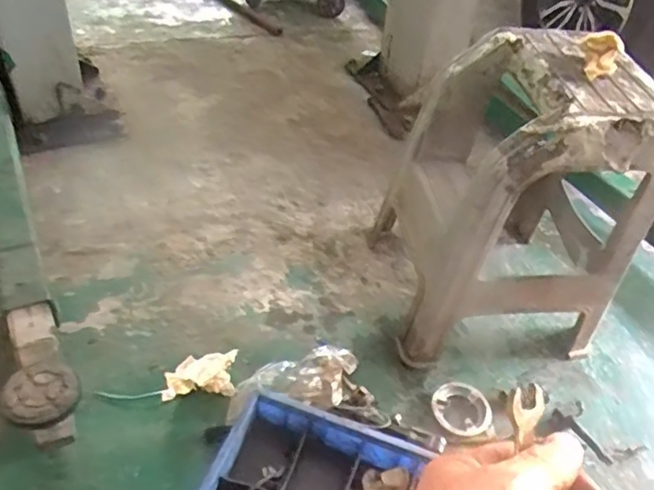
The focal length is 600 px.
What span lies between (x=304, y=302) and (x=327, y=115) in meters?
0.69

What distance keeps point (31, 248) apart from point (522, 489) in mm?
1209

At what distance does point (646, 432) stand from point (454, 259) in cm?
56.7

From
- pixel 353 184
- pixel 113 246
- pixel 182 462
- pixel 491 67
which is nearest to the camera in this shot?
pixel 182 462

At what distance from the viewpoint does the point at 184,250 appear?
1.48m

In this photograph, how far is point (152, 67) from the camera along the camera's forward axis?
1.96 m

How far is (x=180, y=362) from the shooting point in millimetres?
1215

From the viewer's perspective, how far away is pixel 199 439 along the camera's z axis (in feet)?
3.66

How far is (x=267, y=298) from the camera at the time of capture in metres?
1.40

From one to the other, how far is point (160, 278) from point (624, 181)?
125.6cm

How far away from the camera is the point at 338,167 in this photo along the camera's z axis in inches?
66.15

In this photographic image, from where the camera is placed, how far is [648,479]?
1.17 metres

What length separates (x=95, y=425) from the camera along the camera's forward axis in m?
1.09

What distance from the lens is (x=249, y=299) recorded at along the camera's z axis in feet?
4.51

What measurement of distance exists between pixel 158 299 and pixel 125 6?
1.37 meters

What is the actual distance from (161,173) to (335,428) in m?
0.92

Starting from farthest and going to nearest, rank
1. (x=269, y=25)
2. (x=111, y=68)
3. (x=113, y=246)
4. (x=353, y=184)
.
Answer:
(x=269, y=25) → (x=111, y=68) → (x=353, y=184) → (x=113, y=246)

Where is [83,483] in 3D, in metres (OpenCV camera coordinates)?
(-0.405, 0.397, 1.028)

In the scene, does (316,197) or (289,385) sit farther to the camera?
(316,197)

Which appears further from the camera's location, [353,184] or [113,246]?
[353,184]

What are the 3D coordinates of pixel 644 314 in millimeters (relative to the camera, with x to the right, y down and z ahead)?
(762, 167, 1404)

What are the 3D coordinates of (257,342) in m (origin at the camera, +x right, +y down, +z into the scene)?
(-0.147, 0.207, 1.297)

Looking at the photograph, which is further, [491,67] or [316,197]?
[316,197]
